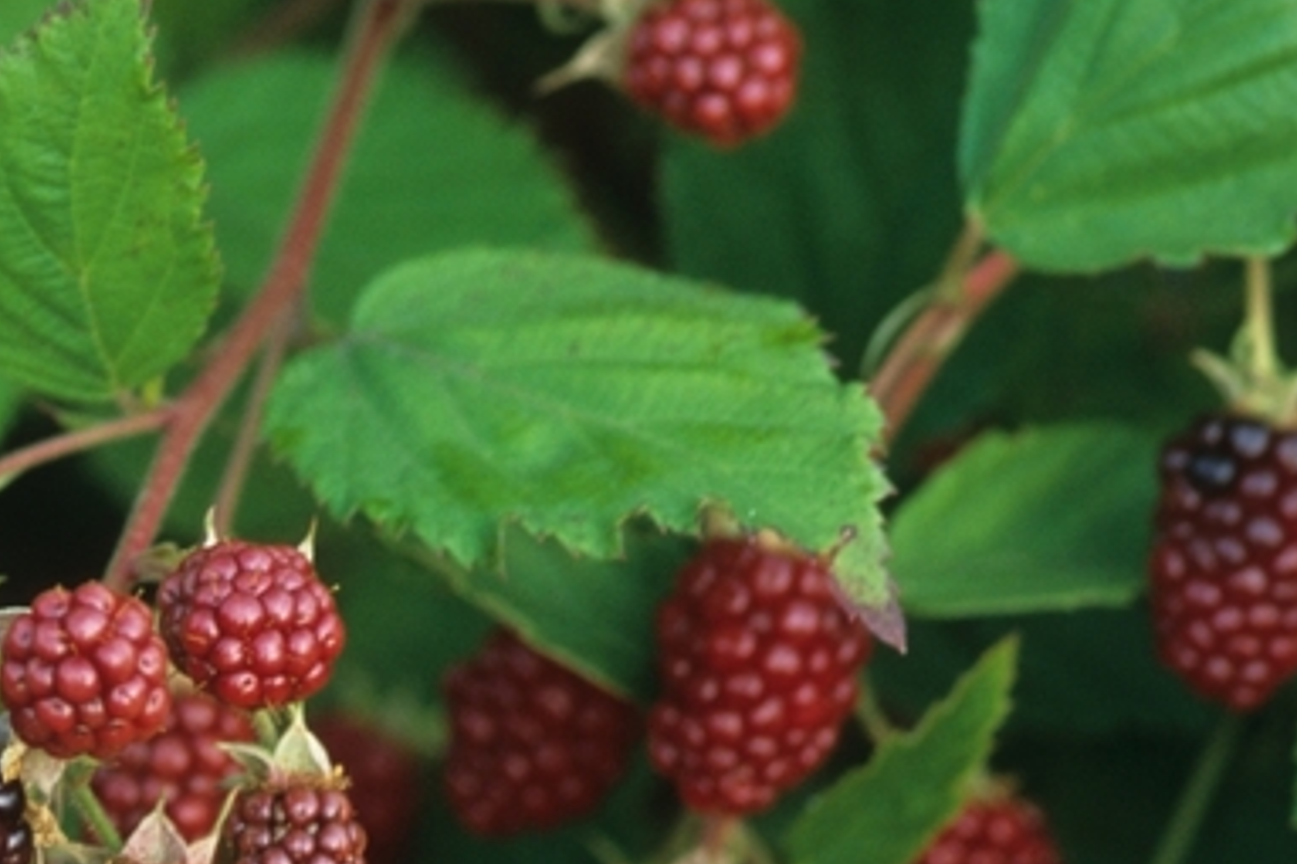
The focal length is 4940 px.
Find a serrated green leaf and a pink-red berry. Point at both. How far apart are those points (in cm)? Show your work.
Serrated green leaf: pixel (577, 415), depth ≈ 34.5 cm
Pink-red berry: pixel (1251, 550), depth ≈ 37.4 cm
Difference in the image plane ≈ 5.3 cm
Depth difference = 37.4 - 34.5 = 2.9 cm
Distance = √(difference in the image plane² + depth difference²) = √(5.3² + 2.9²) = 6.0 cm
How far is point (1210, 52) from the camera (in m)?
0.37
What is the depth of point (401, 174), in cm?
44.3
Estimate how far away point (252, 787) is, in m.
0.33
